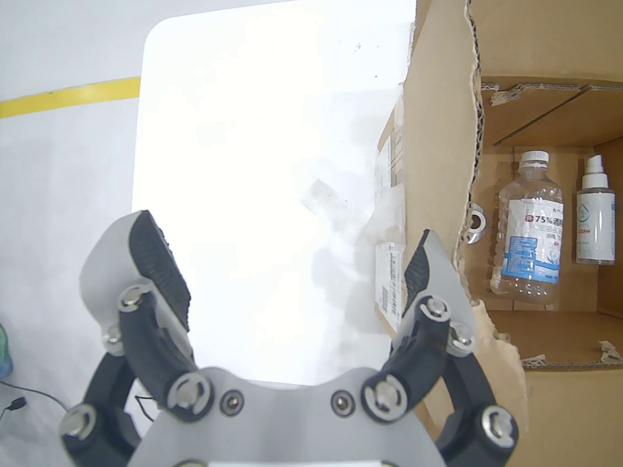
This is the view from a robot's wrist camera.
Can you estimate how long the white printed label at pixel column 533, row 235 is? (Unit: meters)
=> around 0.091 m
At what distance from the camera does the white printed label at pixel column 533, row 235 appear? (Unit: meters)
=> I'd say 0.282 m.
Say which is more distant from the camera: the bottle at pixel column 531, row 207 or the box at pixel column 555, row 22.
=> It would be the bottle.
